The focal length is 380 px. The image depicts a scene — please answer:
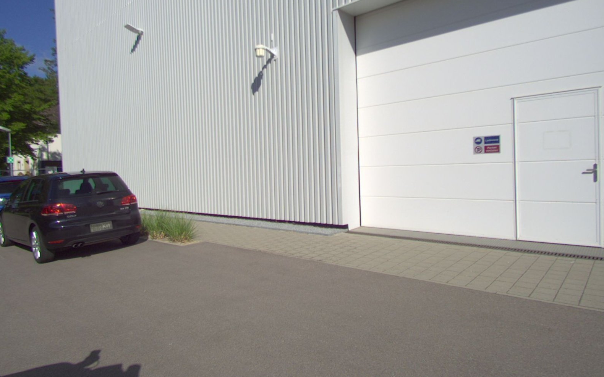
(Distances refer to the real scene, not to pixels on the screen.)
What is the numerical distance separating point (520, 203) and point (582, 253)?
103 centimetres

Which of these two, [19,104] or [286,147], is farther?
[19,104]

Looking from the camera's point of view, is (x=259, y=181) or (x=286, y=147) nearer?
(x=286, y=147)

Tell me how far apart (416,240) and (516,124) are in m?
2.52

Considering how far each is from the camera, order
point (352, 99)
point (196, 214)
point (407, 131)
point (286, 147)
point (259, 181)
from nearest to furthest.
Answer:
point (407, 131) → point (352, 99) → point (286, 147) → point (259, 181) → point (196, 214)

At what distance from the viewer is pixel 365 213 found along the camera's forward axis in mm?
8144

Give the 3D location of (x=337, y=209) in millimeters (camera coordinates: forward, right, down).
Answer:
(7775, 706, 404)

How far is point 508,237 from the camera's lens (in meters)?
6.47

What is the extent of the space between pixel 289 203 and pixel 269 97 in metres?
2.46

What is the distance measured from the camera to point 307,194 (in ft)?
27.1

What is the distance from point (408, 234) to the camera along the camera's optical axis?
7.52 m

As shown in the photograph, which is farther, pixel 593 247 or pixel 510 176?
pixel 510 176

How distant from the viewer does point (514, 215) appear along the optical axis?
6386 millimetres

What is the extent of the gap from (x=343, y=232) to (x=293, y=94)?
10.2 feet

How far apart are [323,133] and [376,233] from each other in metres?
2.24

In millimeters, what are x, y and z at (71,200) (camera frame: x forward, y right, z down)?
(6071, -3791, 202)

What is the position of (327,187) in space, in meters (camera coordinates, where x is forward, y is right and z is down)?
(7.89, 0.53, -0.03)

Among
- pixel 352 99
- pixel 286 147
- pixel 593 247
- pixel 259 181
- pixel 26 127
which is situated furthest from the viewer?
pixel 26 127

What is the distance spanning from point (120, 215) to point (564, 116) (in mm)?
7249

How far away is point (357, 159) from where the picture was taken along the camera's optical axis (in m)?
8.11

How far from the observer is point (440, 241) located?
704 centimetres

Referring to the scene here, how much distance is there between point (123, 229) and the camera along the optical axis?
21.6 feet

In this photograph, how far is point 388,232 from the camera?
7.72 meters
